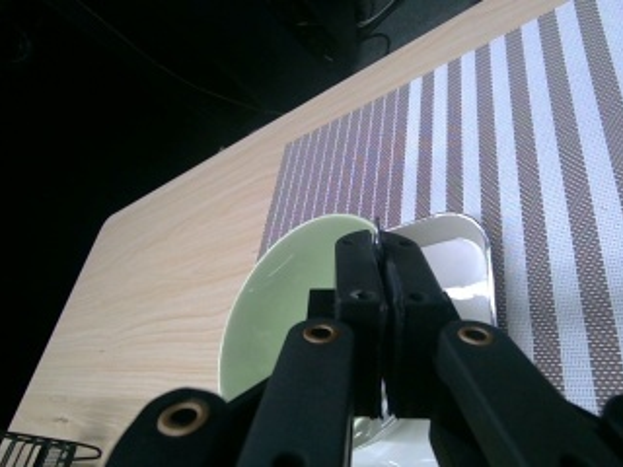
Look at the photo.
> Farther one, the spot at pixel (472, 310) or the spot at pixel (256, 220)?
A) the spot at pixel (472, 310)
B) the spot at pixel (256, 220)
B
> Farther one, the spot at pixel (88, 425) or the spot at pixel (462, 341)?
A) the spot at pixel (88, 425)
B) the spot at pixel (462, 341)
A
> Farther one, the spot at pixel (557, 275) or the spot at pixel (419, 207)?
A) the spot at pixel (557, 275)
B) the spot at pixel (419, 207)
B
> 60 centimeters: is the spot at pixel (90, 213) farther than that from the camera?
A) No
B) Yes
B
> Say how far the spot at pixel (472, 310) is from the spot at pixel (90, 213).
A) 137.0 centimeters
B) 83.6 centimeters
A
